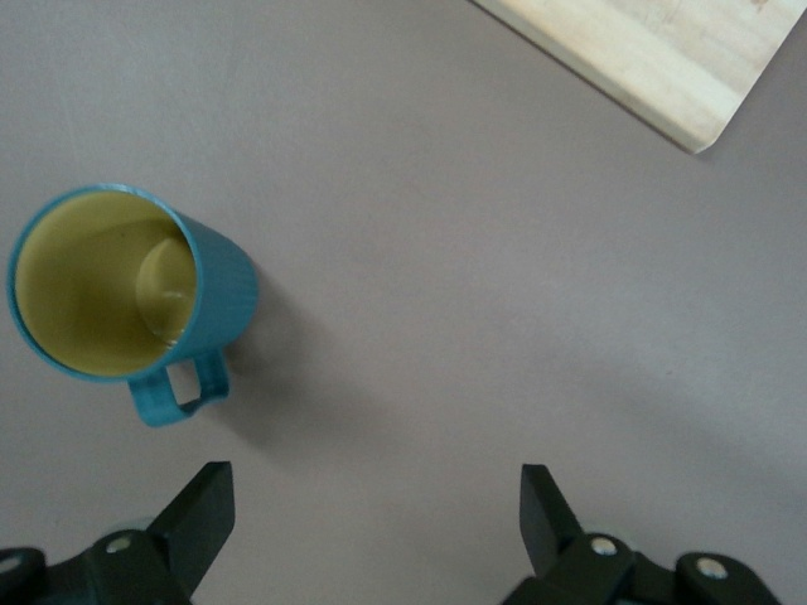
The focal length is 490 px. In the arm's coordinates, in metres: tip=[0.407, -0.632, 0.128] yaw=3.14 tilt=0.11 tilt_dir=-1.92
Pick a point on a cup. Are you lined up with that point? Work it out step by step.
Cup: pixel (124, 289)
Spot straight below the gripper: (383, 413)
Offset right in the image ≈ -0.144 m
Offset up in the image ≈ 0.078 m
Image right, in the arm's axes = (cos(yaw), sin(yaw)) = (cos(3.14), sin(3.14)) = (-1.000, 0.002)
Image up, in the arm's axes = (-sin(yaw), cos(yaw)) = (-0.002, -1.000)
Move = offset right · image right + offset up · image up = -0.144 · (-1.000, 0.002) + 0.078 · (-0.002, -1.000) = (0.144, -0.078) m
Target = tip + move = (0.407, -0.632) + (0.144, -0.078) = (0.551, -0.710) m
Length of the move = √(0.144² + (-0.078)²) = 0.164 m
Lined up (within 0.02 m)? 0.164 ≥ 0.02, so no
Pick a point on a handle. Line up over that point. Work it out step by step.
Handle: pixel (158, 406)
Spot straight below the gripper: (383, 413)
Offset right in the image ≈ -0.099 m
Offset up in the image ≈ 0.021 m
Image right, in the arm's axes = (cos(yaw), sin(yaw)) = (cos(3.14), sin(3.14)) = (-1.000, 0.002)
Image up, in the arm's axes = (-sin(yaw), cos(yaw)) = (-0.002, -1.000)
Move = offset right · image right + offset up · image up = -0.099 · (-1.000, 0.002) + 0.021 · (-0.002, -1.000) = (0.099, -0.021) m
Target = tip + move = (0.407, -0.632) + (0.099, -0.021) = (0.506, -0.653) m
Length of the move = √(0.099² + (-0.021)²) = 0.101 m
Lined up already (within 0.02 m)? 0.101 ≥ 0.02, so no
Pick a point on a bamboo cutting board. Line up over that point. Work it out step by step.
Bamboo cutting board: pixel (679, 62)
Spot straight below the gripper: (383, 413)
Offset right in the image ≈ 0.184 m
Offset up in the image ≈ 0.208 m
Image right, in the arm's axes = (cos(yaw), sin(yaw)) = (cos(3.14), sin(3.14)) = (-1.000, 0.002)
Image up, in the arm's axes = (-sin(yaw), cos(yaw)) = (-0.002, -1.000)
Move = offset right · image right + offset up · image up = 0.184 · (-1.000, 0.002) + 0.208 · (-0.002, -1.000) = (-0.184, -0.208) m
Target = tip + move = (0.407, -0.632) + (-0.184, -0.208) = (0.223, -0.840) m
Length of the move = √((-0.184)² + (-0.208)²) = 0.278 m
Lined up already (within 0.02 m)? 0.278 ≥ 0.02, so no
